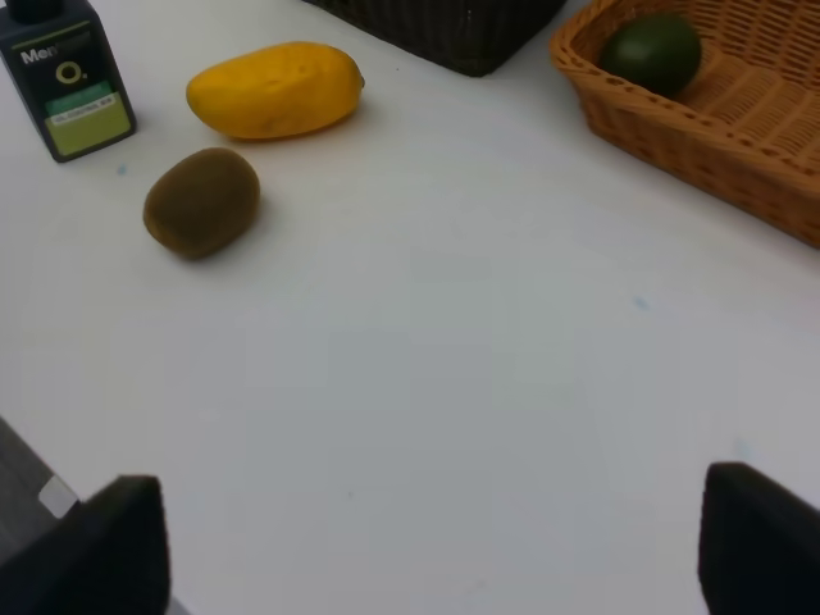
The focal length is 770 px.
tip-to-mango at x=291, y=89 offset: 3.1 inches left, then 0.6 inches up, then 16.9 inches forward.
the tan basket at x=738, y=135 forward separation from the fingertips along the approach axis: 14.4 inches.
